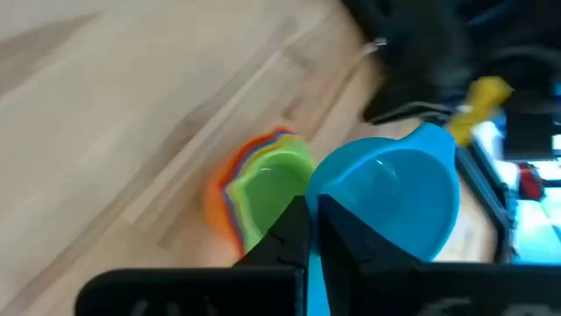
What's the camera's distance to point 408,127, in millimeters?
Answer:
400 millimeters
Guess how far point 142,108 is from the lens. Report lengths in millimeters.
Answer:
204 millimeters
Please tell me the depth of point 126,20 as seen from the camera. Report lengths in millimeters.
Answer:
206 millimeters
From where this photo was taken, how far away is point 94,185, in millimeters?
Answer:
181 millimeters
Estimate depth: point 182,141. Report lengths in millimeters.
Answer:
218 millimeters
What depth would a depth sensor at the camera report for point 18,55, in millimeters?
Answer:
169 millimeters
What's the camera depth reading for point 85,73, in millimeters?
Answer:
187 millimeters
